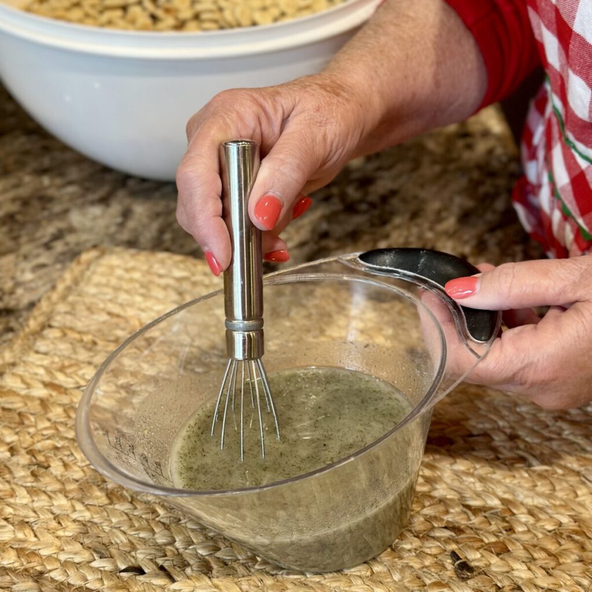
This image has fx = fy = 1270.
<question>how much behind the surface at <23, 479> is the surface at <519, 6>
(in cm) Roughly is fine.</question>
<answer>Approximately 10 centimeters.</answer>
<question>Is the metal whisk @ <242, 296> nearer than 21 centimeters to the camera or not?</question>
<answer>No.</answer>
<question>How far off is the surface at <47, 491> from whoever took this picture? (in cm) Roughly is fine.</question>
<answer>Approximately 53 centimeters.</answer>
